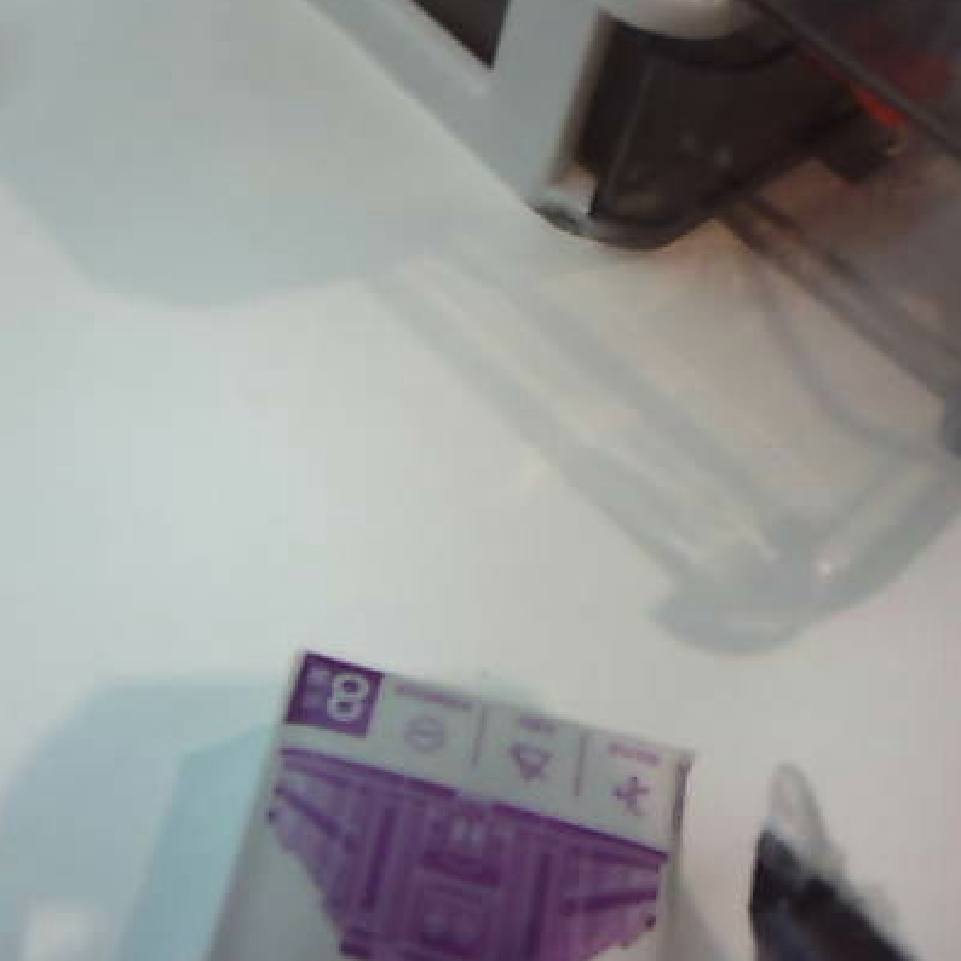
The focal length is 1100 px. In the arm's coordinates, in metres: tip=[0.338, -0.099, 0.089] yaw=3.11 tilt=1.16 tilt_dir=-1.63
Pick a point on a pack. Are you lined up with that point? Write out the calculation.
Pack: pixel (480, 838)
Spot straight below the gripper: (315, 959)
Gap right in the image ≈ 0.018 m
Gap up in the image ≈ 0.015 m
Image right, in the arm's axes = (cos(yaw), sin(yaw)) = (cos(3.11), sin(3.11)) = (-1.000, 0.032)
Image up, in the arm's axes = (-sin(yaw), cos(yaw)) = (-0.032, -1.000)
Move = gap right × image right + gap up × image up = 0.018 × (-1.000, 0.032) + 0.015 × (-0.032, -1.000) = (-0.018, -0.014) m
Target = tip + move = (0.338, -0.099) + (-0.018, -0.014) = (0.320, -0.113) m
Length of the move = √((-0.018)² + (-0.014)²) = 0.023 m
Lined up (within 0.02 m)? 0.023 ≥ 0.02, so no
